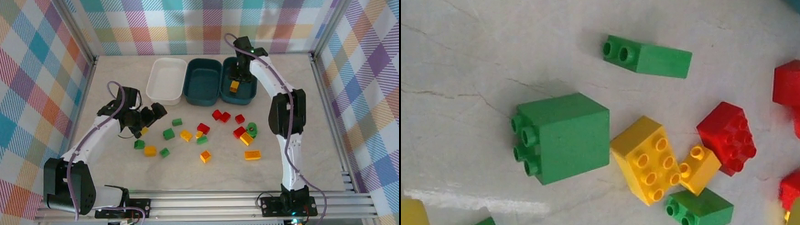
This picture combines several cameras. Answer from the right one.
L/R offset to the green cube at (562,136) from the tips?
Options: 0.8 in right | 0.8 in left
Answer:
0.8 in left
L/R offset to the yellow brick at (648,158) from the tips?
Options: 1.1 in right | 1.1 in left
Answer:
1.1 in right
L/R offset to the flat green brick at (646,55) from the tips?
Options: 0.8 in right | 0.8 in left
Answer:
0.8 in right
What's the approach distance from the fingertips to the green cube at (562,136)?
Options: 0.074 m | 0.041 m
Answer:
0.074 m
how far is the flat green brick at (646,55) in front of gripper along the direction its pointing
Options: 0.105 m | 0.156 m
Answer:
0.105 m
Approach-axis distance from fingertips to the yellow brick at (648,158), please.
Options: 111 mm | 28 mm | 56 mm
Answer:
111 mm
